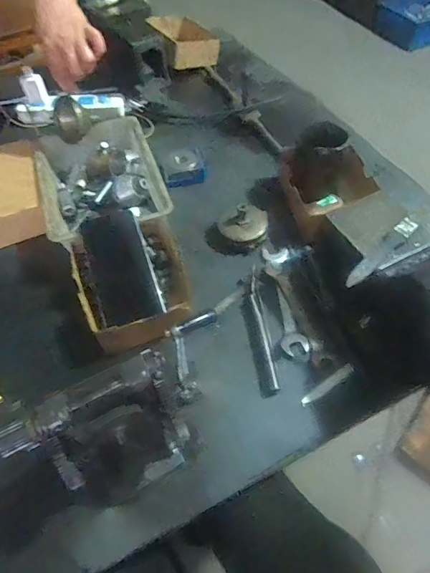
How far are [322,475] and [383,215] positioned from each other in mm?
767

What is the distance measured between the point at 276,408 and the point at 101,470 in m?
0.205

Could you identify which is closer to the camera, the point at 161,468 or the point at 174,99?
the point at 161,468

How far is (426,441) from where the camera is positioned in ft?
3.252

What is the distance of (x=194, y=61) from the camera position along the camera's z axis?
0.921 meters

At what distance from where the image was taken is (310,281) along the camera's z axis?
580 millimetres

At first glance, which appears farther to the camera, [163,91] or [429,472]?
[429,472]

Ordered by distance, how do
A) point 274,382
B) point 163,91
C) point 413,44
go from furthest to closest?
point 413,44
point 163,91
point 274,382

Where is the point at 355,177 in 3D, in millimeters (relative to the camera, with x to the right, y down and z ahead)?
(235, -182, 686)

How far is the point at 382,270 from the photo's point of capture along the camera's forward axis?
46.1 centimetres

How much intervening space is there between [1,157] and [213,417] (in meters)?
0.522

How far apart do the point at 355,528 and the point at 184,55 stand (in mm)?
1157

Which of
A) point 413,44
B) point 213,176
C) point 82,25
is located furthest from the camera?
point 413,44

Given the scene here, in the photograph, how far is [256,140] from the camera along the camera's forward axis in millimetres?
773

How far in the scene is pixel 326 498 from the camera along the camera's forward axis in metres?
1.001

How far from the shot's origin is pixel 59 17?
0.547 metres

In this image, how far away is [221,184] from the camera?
718mm

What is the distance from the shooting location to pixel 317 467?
1.031 m

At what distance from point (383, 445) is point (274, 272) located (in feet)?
2.243

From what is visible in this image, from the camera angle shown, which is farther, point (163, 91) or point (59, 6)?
point (163, 91)

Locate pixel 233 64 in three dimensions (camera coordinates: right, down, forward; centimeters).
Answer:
(4.2, -50.6, 93.2)

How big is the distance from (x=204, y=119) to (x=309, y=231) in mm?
366

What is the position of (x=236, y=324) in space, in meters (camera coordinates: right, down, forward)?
(0.029, 0.050, 0.536)
